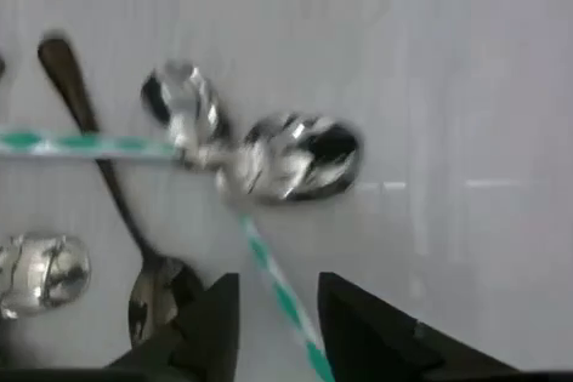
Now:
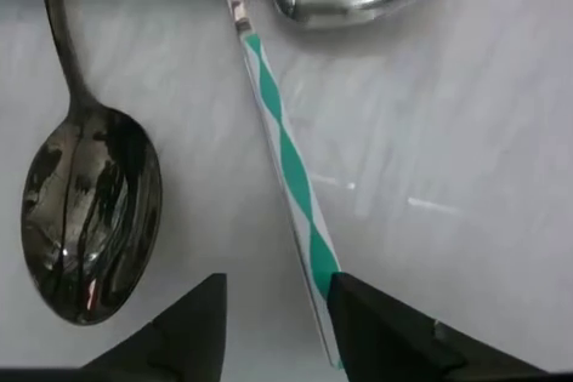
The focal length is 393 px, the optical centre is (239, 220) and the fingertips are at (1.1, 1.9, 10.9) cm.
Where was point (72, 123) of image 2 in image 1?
[147, 277]
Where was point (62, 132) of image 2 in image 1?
[144, 287]
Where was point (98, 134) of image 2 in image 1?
[166, 284]
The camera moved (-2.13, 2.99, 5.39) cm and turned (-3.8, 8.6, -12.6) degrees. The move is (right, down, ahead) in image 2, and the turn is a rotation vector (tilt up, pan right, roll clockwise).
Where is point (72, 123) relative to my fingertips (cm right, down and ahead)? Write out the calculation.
Same point in image 1: (147, 277)
Lens distortion: small
Without the rotation = (147, 277) rotated by (3.8, -8.6, 12.6) degrees = (75, 224)
Shift in y = 224 - 123 = 101 px
Pixels from centre = 224 - 220 = 4 px
Depth = (focal length · move down - pixels from centre · move ahead) / shift = (393 · 2.99 - 4 · 5.39) / 101 = (1175.07 - 21.56) / 101 = 1153.51 / 101 = 11.4 cm
Right of the camera = (x - centre x) · depth / focal length = (72 - 239) · 11.4 / 393 = -4.8 cm
Down from the camera = (y - centre y) · depth / focal length = (123 - 220) · 11.4 / 393 = -2.8 cm
From the fingertips = (right, down, depth) - fingertips = (-4.8, -2.8, 11.4) - (1.1, 1.9, 10.9) = (-5.9, -4.7, 0.5) cm
Would closing now pinch that exact spot? no
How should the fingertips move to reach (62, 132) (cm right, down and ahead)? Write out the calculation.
Same point in image 1: (144, 287)
Lens distortion: small
Without the rotation = (144, 287) rotated by (3.8, -8.6, 12.6) degrees = (70, 233)
Shift in y = 233 - 132 = 101 px
Pixels from centre = 233 - 220 = 13 px
Depth = (focal length · move down - pixels from centre · move ahead) / shift = (393 · 2.99 - 13 · 5.39) / 101 = (1175.07 - 70.07) / 101 = 1105 / 101 = 10.9 cm
Right of the camera = (x - centre x) · depth / focal length = (62 - 239) · 10.9 / 393 = -4.9 cm
Down from the camera = (y - centre y) · depth / focal length = (132 - 220) · 10.9 / 393 = -2.4 cm
From the fingertips = (right, down, depth) - fingertips = (-4.9, -2.4, 10.9) - (1.1, 1.9, 10.9) = (-6.0, -4.3, 0.0) cm
Would closing now pinch that exact spot? no
